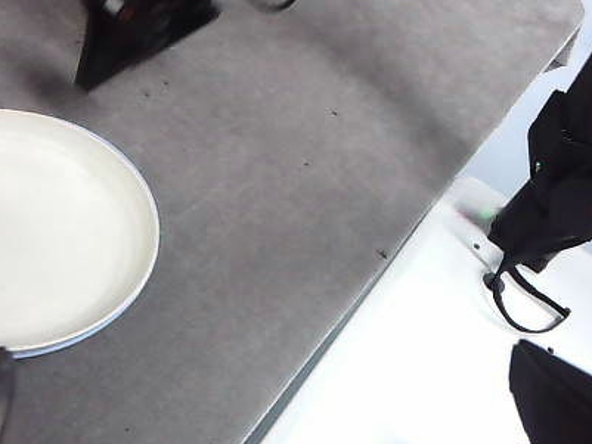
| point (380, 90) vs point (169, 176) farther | point (380, 90) |
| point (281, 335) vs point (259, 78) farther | point (259, 78) |
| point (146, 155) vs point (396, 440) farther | point (146, 155) |
